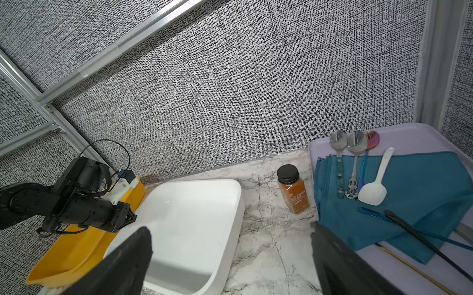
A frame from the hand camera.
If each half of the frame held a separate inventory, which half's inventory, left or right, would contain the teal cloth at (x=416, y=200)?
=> right
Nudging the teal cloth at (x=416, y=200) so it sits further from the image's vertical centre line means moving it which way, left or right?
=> right
